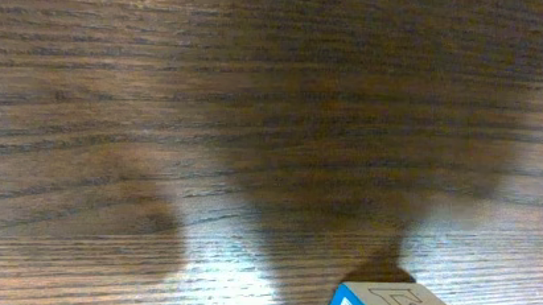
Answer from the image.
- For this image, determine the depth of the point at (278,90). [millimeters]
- 96 millimeters.
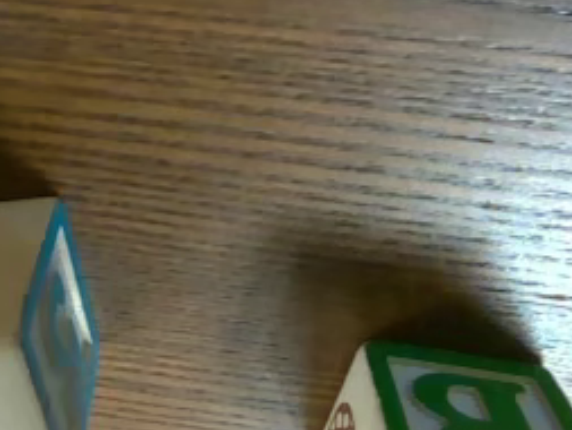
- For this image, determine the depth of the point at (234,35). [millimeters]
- 91 millimeters.
